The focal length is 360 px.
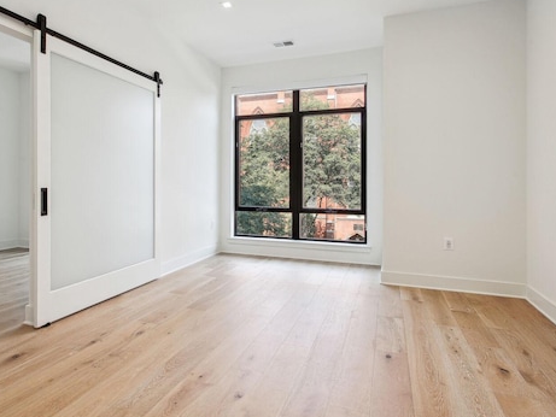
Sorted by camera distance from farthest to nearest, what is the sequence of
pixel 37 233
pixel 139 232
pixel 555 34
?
pixel 139 232
pixel 555 34
pixel 37 233

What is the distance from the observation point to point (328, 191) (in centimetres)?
494

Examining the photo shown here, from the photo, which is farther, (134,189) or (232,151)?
(232,151)

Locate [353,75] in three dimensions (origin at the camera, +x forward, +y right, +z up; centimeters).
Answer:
(461, 95, 172)

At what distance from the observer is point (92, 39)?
277 centimetres

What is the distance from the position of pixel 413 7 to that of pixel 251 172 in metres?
2.83

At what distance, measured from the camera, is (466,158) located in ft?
11.8

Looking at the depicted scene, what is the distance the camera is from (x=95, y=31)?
281 cm

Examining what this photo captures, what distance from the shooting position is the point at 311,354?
2182 mm

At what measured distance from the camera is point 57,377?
5.85ft

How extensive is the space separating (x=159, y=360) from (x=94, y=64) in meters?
2.35

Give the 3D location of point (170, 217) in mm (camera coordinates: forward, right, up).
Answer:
(4037, -1253, -100)

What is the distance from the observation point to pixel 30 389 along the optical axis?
5.45 feet

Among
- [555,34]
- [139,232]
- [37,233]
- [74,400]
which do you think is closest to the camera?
[74,400]

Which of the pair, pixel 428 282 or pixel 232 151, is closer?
pixel 428 282

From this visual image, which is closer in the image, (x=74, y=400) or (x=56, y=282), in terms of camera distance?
(x=74, y=400)

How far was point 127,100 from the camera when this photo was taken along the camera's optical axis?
3214mm

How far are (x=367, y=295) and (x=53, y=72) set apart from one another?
125 inches

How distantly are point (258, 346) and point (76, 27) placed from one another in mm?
2745

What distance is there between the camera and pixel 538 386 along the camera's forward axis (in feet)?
6.39

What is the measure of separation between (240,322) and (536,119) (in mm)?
2976

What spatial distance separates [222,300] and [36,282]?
1.44 metres

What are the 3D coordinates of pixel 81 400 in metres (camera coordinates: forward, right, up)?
(1.61, -0.91, -0.88)
